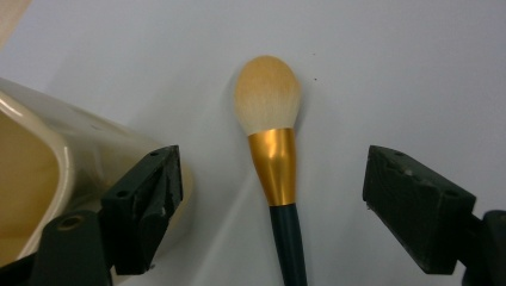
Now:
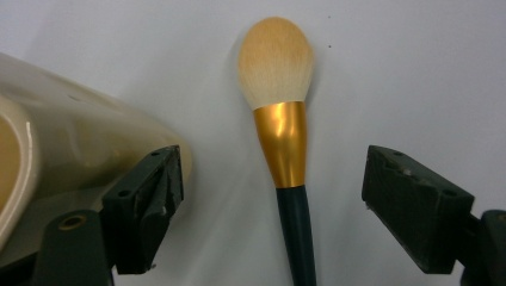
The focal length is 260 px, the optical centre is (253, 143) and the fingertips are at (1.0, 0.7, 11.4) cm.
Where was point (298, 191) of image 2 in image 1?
[289, 207]
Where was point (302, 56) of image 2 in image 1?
[290, 89]
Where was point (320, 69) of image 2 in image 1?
[307, 100]
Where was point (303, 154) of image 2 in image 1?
[293, 175]
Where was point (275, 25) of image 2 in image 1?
[265, 63]
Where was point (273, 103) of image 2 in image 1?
[266, 129]
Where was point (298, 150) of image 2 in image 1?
[289, 172]
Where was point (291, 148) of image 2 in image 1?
[282, 169]
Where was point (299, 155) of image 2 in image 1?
[290, 176]
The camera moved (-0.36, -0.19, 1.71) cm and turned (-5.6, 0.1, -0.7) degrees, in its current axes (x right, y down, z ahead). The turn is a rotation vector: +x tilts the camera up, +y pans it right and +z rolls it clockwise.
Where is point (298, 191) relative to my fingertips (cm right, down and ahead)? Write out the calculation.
In image 1: (289, 207)
Lens distortion: small, but the shift is too small to rely on once the turn is undone
Depth by eye ≈ 14.1 cm
Right of the camera = (x − centre x) × depth / focal length = (298 − 253) × 14.1 / 260 = 2.4 cm
Down from the camera = (y − centre y) × depth / focal length = (191 − 143) × 14.1 / 260 = 2.6 cm
Offset = (right, down, depth) − fingertips = (2.4, 2.6, 14.1) − (1.0, 0.7, 11.4) = (1.4, 1.9, 2.7) cm
Between the fingers? no
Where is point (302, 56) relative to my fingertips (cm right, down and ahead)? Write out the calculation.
In image 1: (290, 89)
Lens distortion: small
Without the rotation = (290, 89) rotated by (5.6, -0.1, 0.7) degrees = (291, 62)
Parallax in x = 291 − 302 = -11 px
Pixels from centre = 291 − 253 = 38 px
Depth = (focal length × move right − pixels from centre × move ahead) / parallax = (260 × (-0.36) − 38 × 1.71) / (-11) = (-93.6 − 64.98) / (-11) = -158.58 / (-11) = 14.4 cm
Right of the camera = (x − centre x) × depth / focal length = (302 − 253) × 14.4 / 260 = 2.7 cm
Down from the camera = (y − centre y) × depth / focal length = (56 − 143) × 14.4 / 260 = -4.8 cm
Offset = (right, down, depth) − fingertips = (2.7, -4.8, 14.4) − (1.0, 0.7, 11.4) = (1.7, -5.5, 3.0) cm
Between the fingers? no
